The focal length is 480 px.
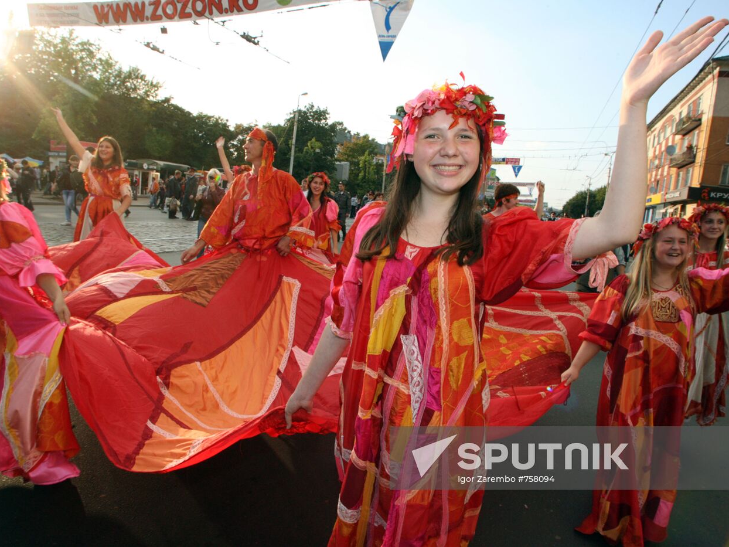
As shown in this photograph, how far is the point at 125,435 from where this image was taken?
2503 millimetres

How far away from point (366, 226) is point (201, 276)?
9.33 feet

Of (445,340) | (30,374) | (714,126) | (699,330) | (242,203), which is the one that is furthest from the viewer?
(714,126)

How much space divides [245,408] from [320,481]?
68 centimetres

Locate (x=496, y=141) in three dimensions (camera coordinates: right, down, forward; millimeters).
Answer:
(481, -484, 1764)

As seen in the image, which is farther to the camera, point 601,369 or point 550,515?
point 601,369

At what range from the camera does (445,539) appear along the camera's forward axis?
4.97 ft

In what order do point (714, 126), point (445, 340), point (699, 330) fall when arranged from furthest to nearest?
1. point (714, 126)
2. point (699, 330)
3. point (445, 340)

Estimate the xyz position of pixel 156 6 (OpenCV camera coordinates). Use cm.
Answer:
(-397, -508, 914)

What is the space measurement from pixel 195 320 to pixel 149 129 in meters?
51.1

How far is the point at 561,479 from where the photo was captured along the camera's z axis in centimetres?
346

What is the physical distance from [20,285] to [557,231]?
9.07 ft

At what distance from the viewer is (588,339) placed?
2.86 metres

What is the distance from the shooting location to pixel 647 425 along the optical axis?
2.64m

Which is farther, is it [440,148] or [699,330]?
[699,330]

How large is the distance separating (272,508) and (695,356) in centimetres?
339

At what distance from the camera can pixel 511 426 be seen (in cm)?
275

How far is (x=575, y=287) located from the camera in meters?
10.3

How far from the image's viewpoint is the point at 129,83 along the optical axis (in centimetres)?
4537

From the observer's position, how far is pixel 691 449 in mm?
3981

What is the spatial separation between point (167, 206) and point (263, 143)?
23177 millimetres

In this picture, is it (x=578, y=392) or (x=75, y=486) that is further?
(x=578, y=392)

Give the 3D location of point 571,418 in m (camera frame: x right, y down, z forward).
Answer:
(1.86, 1.31, 4.34)
